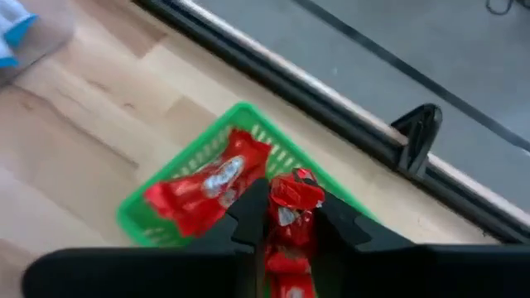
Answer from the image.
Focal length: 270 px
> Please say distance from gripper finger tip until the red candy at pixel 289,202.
2.5 cm.
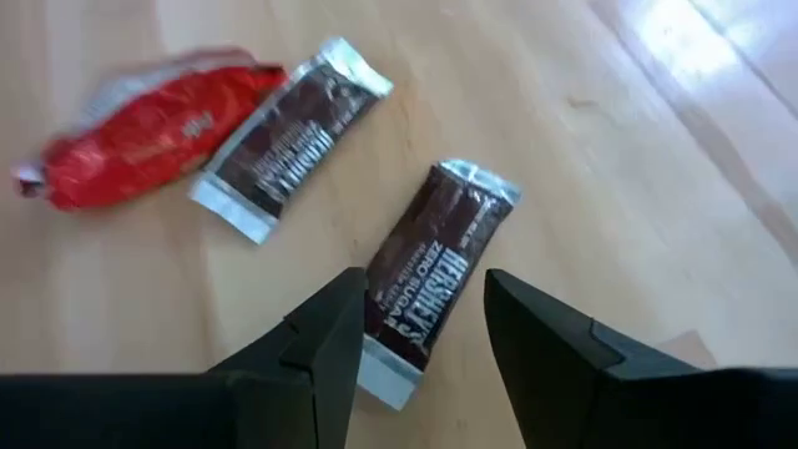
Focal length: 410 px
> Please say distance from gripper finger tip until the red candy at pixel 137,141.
10.6 cm.
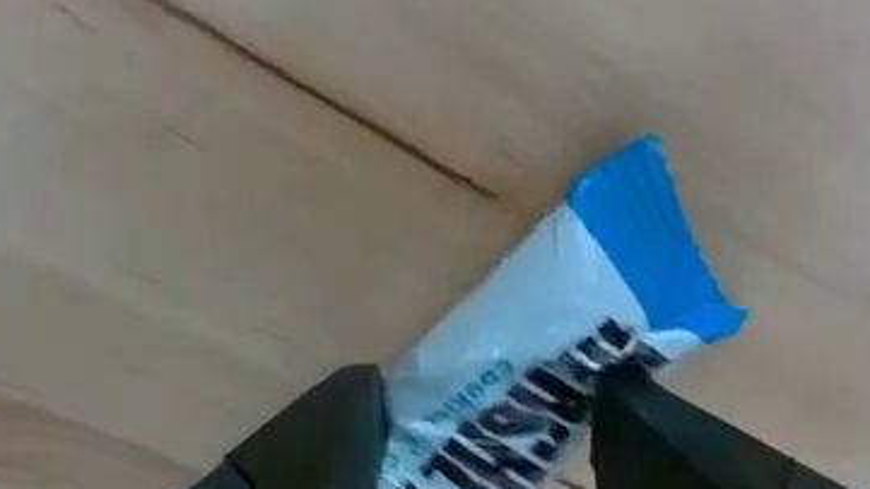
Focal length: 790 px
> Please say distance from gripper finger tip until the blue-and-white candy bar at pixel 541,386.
1.2 cm.
